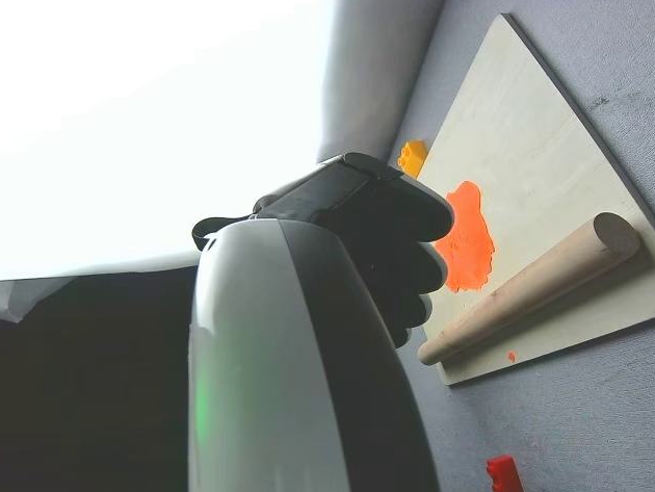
Question: So how far away from us is point (119, 274) in this picture?
a. 0.222 m
b. 0.583 m
c. 0.360 m
Answer: b. 0.583 m

Question: From the camera's point of view, which is nearer: point (612, 24) or point (452, 462)?
a. point (452, 462)
b. point (612, 24)
Answer: b. point (612, 24)

Question: Estimate how far from the lens point (350, 120) is.
a. 0.230 m
b. 0.415 m
c. 0.746 m
Answer: b. 0.415 m

